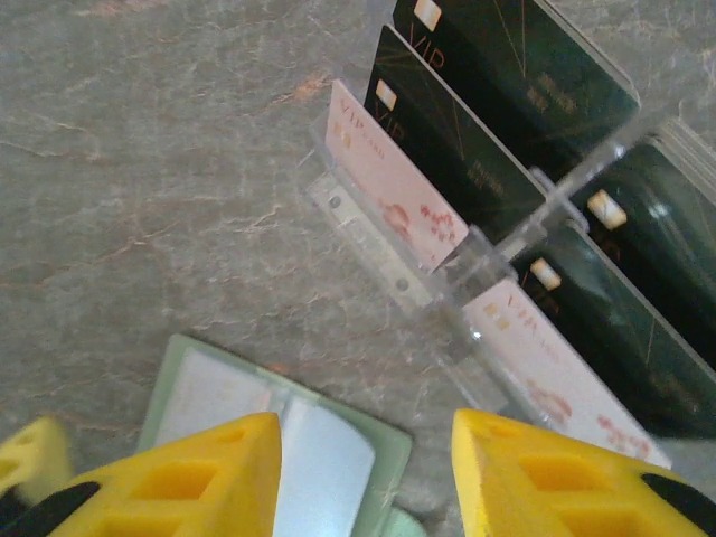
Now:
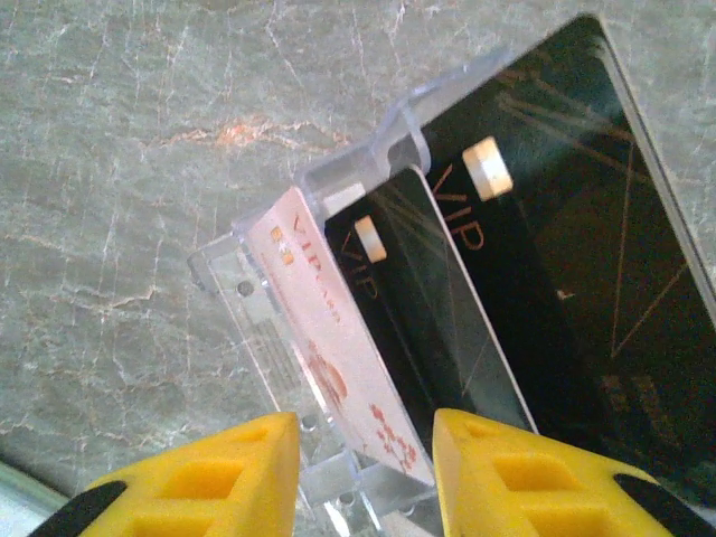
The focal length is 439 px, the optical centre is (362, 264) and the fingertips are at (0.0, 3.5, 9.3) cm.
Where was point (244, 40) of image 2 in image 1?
[297, 29]
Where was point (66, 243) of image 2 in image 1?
[219, 193]
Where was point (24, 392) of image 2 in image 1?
[212, 298]
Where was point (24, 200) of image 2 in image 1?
[190, 175]
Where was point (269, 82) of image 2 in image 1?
[318, 49]
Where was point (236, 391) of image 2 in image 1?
[345, 260]
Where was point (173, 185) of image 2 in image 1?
[274, 134]
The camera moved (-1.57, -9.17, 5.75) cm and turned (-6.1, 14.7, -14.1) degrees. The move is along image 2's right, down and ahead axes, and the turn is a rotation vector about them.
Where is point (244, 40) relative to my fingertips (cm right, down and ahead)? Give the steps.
Same point in image 1: (297, 29)
Lens distortion: small
Corrected for the turn = (297, 29) rotated by (6.1, -14.7, 14.1) degrees = (242, -76)
Shift in y = -76 − 40 = -116 px
Pixels from centre = -76 − 264 = -340 px
Depth = (focal length × move down − pixels from centre × move ahead) / shift = (439 × (-9.17) − (-340) × 5.75) / (-116) = (-4025.63 − (-1955)) / (-116) = -2070.63 / (-116) = 17.9 cm
Right of the camera = (x − centre x) × depth / focal length = (244 − 362) × 17.9 / 439 = -4.8 cm
Down from the camera = (y − centre y) × depth / focal length = (40 − 264) × 17.9 / 439 = -9.1 cm
From the fingertips = (right, down, depth) − fingertips = (-4.8, -9.1, 17.9) − (0.0, 3.5, 9.3) = (-4.8, -12.6, 8.6) cm
Would closing now pinch that exact spot? no
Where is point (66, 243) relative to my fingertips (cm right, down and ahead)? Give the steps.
Same point in image 1: (219, 193)
Lens distortion: small
Corrected for the turn = (219, 193) rotated by (6.1, -14.7, 14.1) degrees = (107, 79)
Shift in y = 79 − 243 = -164 px
Pixels from centre = 79 − 264 = -185 px
Depth = (focal length × move down − pixels from centre × move ahead) / shift = (439 × (-9.17) − (-185) × 5.75) / (-164) = (-4025.63 − (-1063.75)) / (-164) = -2961.88 / (-164) = 18.1 cm
Right of the camera ≈ -12.4 cm
Down from the camera ≈ -0.9 cm
From the fingertips = (right, down, depth) − fingertips = (-12.4, -0.9, 18.1) − (0.0, 3.5, 9.3) = (-12.4, -4.4, 8.8) cm
Would closing now pinch that exact spot? no
